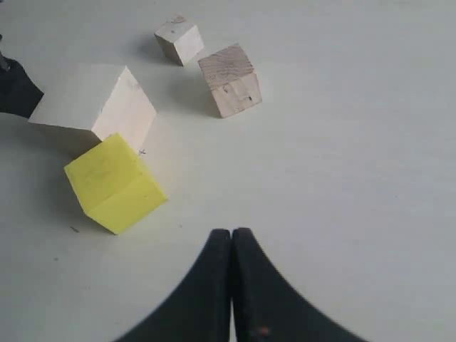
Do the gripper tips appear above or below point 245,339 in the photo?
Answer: above
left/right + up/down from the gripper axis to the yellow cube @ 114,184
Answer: 3.8 inches left, 2.2 inches down
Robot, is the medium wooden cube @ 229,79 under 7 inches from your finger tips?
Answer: nope
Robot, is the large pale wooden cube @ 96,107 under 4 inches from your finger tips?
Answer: nope
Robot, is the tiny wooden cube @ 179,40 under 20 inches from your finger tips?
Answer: yep
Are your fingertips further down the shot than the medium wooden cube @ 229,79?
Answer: yep
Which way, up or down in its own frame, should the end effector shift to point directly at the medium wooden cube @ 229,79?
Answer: up
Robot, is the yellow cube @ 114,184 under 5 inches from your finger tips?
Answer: nope
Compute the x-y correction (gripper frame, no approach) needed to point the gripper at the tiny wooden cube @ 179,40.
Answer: 2.2 inches left, 2.3 inches up
